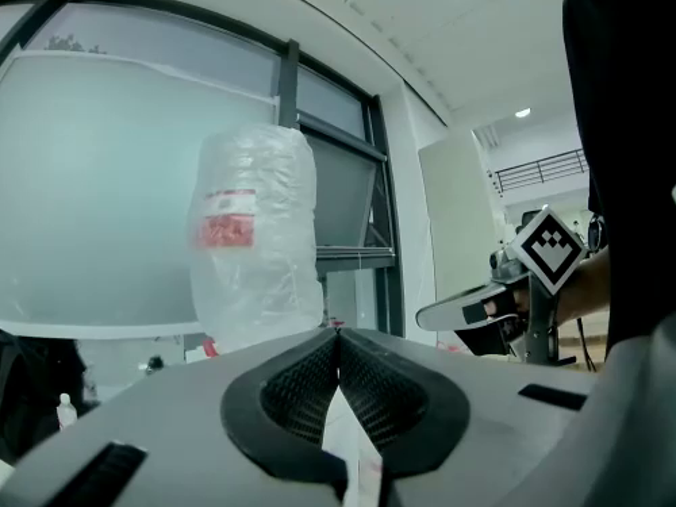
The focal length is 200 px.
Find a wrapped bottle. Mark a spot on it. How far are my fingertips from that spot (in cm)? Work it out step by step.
Where the fingertips would meet: pixel (350, 323), depth ~ 11.0 cm
Wrapped bottle: pixel (256, 239), depth ~ 35.1 cm
Ahead = object depth - fingertip depth = 35.1 - 11.0 = 24.1 cm
Right of the fingertips ~ -15.2 cm
Down from the fingertips ~ -3.5 cm
Straight-line distance = sqrt(ahead**2 + right**2 + down**2) = sqrt(24.1**2 + (-15.2)**2 + (-3.5)**2) = 28.7 cm
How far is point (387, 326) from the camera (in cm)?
164.2
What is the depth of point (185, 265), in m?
0.76
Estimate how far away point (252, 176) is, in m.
0.37
